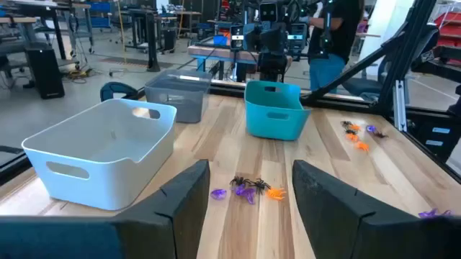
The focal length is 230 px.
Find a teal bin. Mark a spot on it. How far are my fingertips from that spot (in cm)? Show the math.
Where the fingertips would meet: pixel (253, 172), depth ≈ 11.0 cm
Teal bin: pixel (277, 115), depth ≈ 48.0 cm
Forward = object depth - fingertip depth = 48.0 - 11.0 = 37.0 cm
Right of the fingertips ≈ 8.3 cm
Down from the fingertips ≈ -5.3 cm
Total distance = √(forward² + right² + down²) = √(37.0² + 8.3² + (-5.3)²) = 38.3 cm
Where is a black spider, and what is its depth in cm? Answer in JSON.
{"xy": [260, 184], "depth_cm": 37.2}
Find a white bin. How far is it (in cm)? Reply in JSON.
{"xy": [98, 155], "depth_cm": 40.7}
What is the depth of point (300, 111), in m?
0.47
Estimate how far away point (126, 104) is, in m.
0.44
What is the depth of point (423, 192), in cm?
39.0
